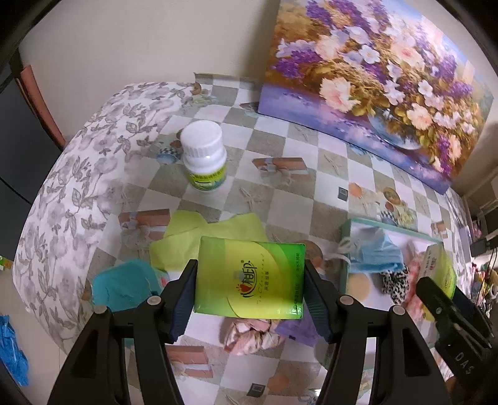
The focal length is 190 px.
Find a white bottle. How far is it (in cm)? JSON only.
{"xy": [204, 152], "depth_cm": 20.6}
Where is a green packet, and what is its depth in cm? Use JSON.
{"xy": [244, 279], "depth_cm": 9.9}
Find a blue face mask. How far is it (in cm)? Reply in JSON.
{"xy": [374, 255], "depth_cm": 21.8}
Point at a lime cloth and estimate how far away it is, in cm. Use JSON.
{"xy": [171, 252], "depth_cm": 24.7}
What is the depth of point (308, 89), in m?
0.307
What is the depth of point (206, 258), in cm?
10.2
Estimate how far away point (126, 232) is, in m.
0.253
